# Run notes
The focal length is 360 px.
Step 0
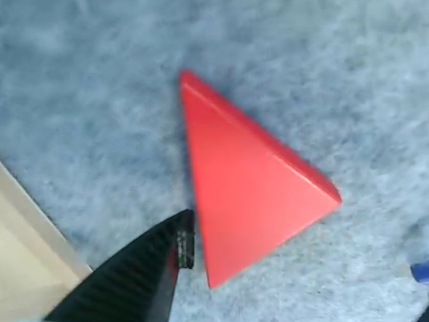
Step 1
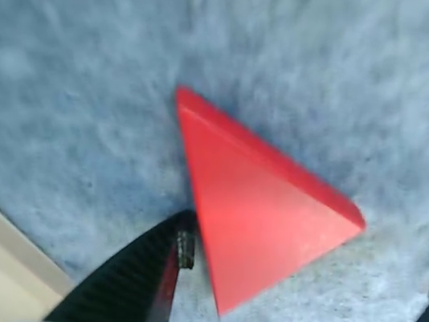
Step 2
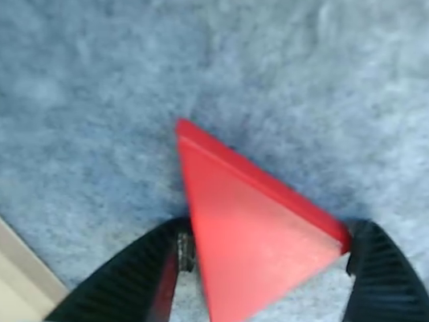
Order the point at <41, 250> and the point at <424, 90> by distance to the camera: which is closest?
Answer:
The point at <424, 90>
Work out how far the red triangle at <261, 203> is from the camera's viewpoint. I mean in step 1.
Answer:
About 9.9cm
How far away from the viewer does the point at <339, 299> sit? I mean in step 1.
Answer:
About 15.2cm
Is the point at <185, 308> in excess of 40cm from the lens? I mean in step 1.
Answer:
No
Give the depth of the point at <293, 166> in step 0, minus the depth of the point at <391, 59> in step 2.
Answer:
2.9cm
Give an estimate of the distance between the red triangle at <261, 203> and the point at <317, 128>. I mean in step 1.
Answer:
About 2.5cm
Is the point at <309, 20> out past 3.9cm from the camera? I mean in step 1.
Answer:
Yes
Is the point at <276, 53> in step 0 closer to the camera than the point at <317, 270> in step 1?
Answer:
Yes
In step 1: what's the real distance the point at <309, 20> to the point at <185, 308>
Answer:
About 12.8cm
